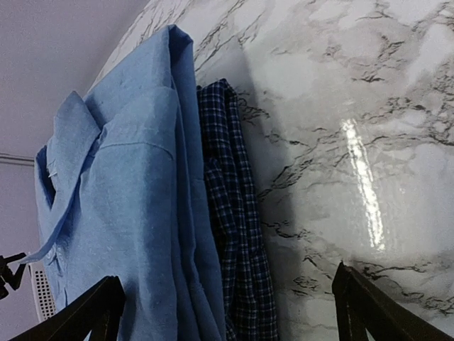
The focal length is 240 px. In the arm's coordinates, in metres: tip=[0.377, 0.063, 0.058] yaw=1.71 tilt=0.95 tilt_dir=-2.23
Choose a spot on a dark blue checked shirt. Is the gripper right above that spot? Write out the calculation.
Dark blue checked shirt: at (250, 305)
Where the gripper would land: (223, 292)
Gap right in the picture ≈ -0.004 m
Gap up in the picture ≈ -0.016 m
Picture right, in the arm's axes = (cos(yaw), sin(yaw)) = (cos(1.71), sin(1.71)) = (-0.139, 0.990)
Picture up, in the arm's axes = (-sin(yaw), cos(yaw)) = (-0.990, -0.139)
Move = gap right · picture right + gap up · picture up = -0.004 · (-0.139, 0.990) + (-0.016) · (-0.990, -0.139) = (0.016, -0.002) m
Goal = tip + move = (0.377, 0.063) + (0.016, -0.002) = (0.393, 0.061) m
Distance to move = √(0.016² + (-0.002)²) = 0.016 m
Lined up (within 0.02 m)? 0.016 < 0.02, so yes
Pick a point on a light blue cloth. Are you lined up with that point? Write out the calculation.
Light blue cloth: at (125, 216)
Where the gripper would land: (223, 292)
Gap right in the picture ≈ -0.024 m
Gap up in the picture ≈ 0.032 m
Picture right, in the arm's axes = (cos(yaw), sin(yaw)) = (cos(1.71), sin(1.71)) = (-0.139, 0.990)
Picture up, in the arm's axes = (-sin(yaw), cos(yaw)) = (-0.990, -0.139)
Move = gap right · picture right + gap up · picture up = -0.024 · (-0.139, 0.990) + 0.032 · (-0.990, -0.139) = (-0.028, -0.028) m
Goal = tip + move = (0.377, 0.063) + (-0.028, -0.028) = (0.349, 0.035) m
Distance to move = √((-0.028)² + (-0.028)²) = 0.040 m
Lined up (within 0.02 m)? 0.040 ≥ 0.02, so no
